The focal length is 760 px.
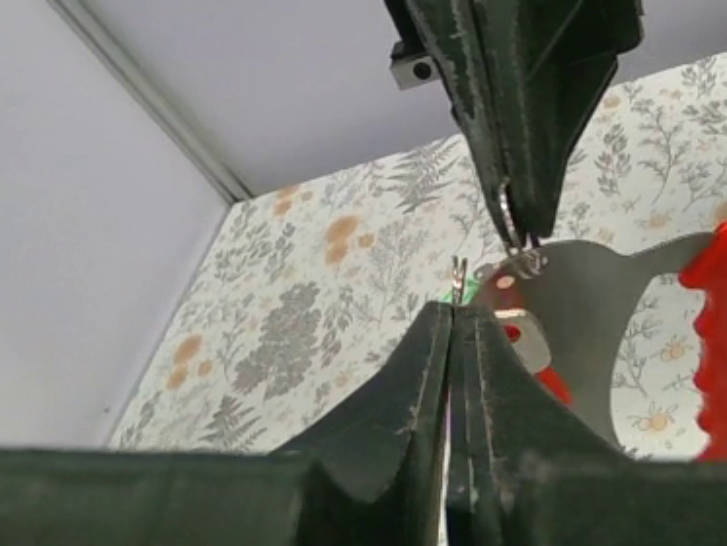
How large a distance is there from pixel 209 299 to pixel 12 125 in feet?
0.941

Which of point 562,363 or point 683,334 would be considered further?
point 683,334

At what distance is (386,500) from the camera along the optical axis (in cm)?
4.3

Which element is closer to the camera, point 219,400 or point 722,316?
point 722,316

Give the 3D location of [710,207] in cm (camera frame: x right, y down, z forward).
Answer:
(29.1, -5.4, 60.2)

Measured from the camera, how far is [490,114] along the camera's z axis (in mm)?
165

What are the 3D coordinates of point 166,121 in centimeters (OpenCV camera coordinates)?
(-26.0, -20.3, 104.5)

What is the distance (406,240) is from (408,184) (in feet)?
0.322

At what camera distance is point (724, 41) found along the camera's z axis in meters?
0.773

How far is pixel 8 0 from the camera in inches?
35.20

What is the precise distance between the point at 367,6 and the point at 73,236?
1.398 ft

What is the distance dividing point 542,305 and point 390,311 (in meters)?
0.583

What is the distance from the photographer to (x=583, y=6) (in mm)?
196

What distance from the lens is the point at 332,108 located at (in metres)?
0.983

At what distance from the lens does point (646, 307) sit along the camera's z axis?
22.63 inches

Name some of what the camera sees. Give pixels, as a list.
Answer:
- red tag (554, 385)

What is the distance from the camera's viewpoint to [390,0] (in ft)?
0.733

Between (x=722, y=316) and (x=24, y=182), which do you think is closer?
(x=722, y=316)
